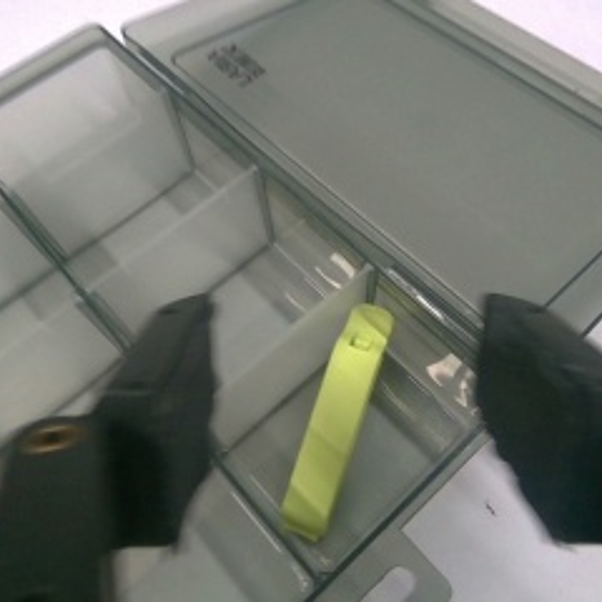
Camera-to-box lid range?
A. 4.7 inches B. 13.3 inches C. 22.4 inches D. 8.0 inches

D

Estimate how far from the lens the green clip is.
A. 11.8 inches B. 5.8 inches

B

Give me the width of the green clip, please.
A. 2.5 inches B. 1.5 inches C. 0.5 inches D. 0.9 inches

C

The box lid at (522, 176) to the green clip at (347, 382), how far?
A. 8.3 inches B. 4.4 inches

B

